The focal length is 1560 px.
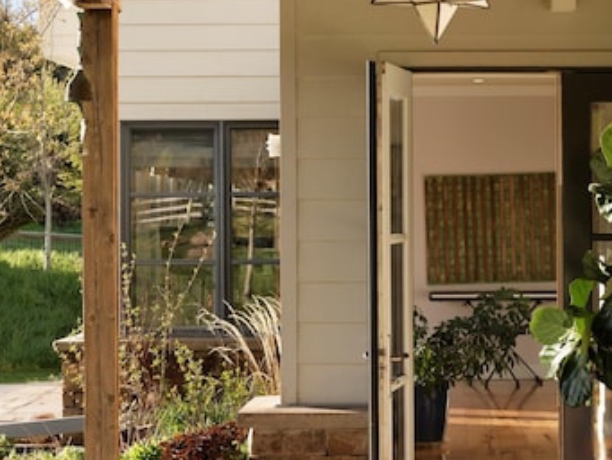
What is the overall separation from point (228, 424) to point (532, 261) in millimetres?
5833

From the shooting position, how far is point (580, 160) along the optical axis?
22.5ft

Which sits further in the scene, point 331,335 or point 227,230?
point 227,230

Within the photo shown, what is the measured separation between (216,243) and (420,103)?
3.13 meters

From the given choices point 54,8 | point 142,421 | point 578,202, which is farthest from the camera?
point 54,8

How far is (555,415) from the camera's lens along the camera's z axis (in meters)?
11.4

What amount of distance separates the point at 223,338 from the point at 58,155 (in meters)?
5.33

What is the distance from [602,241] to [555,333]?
0.93 m

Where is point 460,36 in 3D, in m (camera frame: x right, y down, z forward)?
(0.68, -0.85, 6.88)

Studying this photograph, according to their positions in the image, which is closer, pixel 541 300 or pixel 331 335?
pixel 331 335

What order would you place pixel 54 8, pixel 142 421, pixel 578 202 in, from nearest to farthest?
pixel 578 202 → pixel 142 421 → pixel 54 8

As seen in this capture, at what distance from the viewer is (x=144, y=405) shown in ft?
32.1

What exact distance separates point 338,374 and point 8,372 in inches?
398

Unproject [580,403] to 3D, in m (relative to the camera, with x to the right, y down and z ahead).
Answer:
(1.06, 0.67, 5.98)

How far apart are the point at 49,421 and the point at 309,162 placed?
4840 millimetres

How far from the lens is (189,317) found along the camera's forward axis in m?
10.8

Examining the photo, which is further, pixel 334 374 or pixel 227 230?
pixel 227 230

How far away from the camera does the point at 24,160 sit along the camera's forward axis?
16763mm

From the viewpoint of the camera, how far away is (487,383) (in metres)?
12.3

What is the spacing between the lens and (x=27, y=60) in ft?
42.7

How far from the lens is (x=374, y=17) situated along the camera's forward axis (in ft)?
22.7

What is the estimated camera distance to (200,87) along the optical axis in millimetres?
10604

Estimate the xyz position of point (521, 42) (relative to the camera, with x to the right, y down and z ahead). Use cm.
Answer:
(95, -83, 687)
